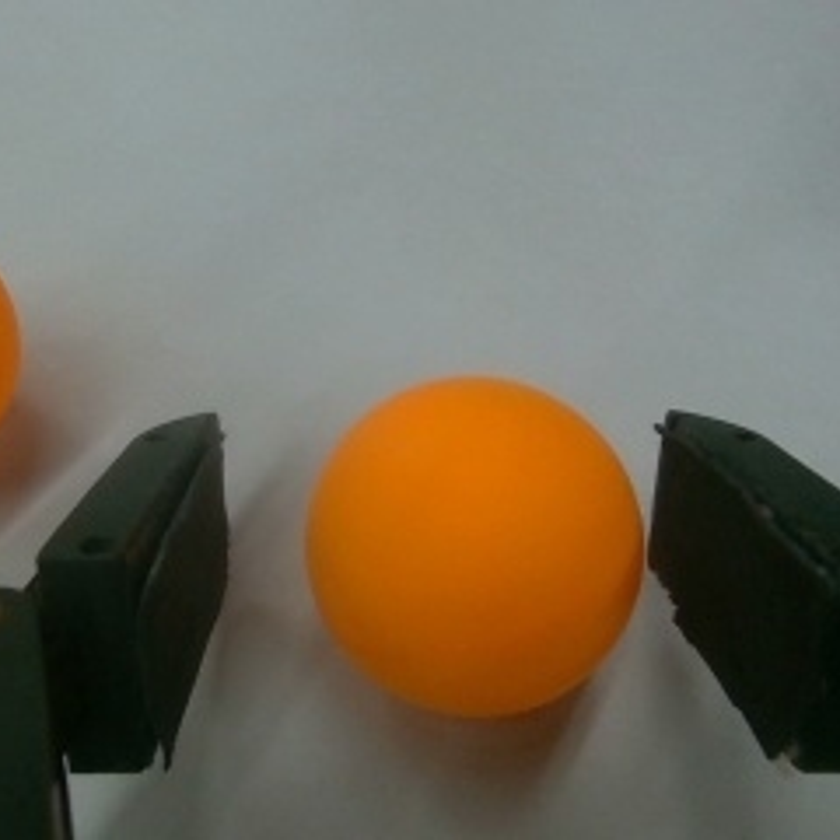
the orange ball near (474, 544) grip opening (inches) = 1.4
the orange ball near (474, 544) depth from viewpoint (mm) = 75
